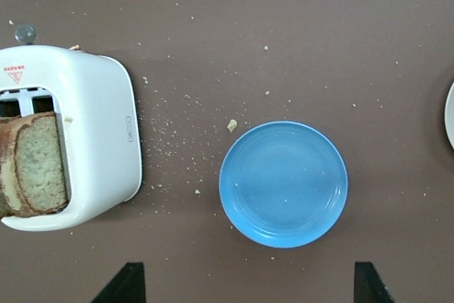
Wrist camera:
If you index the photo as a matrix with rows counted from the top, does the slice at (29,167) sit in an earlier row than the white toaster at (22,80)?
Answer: No
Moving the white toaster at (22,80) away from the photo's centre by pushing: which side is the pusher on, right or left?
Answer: Right
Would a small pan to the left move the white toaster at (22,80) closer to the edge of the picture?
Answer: No
